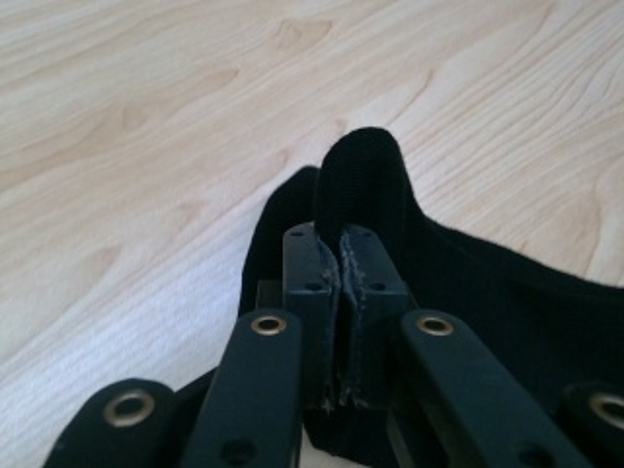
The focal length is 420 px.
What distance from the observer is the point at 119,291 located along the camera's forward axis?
15.0 centimetres

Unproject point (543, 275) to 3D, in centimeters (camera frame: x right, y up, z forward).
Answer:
(8.9, -1.6, 16.9)

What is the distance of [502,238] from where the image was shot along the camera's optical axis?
0.592 ft

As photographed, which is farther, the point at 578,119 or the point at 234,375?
the point at 578,119

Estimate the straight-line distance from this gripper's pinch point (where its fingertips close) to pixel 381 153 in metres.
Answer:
0.044

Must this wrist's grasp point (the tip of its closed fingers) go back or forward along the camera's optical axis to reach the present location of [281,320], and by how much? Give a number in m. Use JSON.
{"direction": "back", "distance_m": 0.040}

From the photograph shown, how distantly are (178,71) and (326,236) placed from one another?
0.490ft

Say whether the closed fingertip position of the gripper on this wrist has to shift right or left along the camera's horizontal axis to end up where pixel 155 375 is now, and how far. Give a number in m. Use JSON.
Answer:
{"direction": "left", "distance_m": 0.055}

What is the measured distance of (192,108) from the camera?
199 mm

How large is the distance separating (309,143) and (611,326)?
136mm

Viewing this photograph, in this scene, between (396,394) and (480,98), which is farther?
(480,98)

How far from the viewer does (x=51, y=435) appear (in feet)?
0.411

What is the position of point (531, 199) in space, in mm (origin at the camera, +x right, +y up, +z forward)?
(96, 15, 192)

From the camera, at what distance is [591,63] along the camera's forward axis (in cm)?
24.7

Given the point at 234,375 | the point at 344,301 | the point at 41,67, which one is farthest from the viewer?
the point at 41,67

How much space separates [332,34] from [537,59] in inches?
4.54

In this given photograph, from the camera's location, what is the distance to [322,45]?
23.1 centimetres

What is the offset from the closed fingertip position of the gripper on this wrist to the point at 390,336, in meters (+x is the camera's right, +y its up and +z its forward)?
(0.012, -0.011, -0.036)

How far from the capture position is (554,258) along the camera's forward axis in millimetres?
178

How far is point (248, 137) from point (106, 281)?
0.289 ft

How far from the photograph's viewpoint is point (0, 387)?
13.0 cm

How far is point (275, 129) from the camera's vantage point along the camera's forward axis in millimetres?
197

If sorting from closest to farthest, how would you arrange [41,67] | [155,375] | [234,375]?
1. [234,375]
2. [155,375]
3. [41,67]

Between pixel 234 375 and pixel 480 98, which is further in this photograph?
pixel 480 98

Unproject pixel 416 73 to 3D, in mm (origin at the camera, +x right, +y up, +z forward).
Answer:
(55, 85, 228)

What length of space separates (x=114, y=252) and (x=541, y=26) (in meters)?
0.270

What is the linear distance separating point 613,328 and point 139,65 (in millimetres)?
233
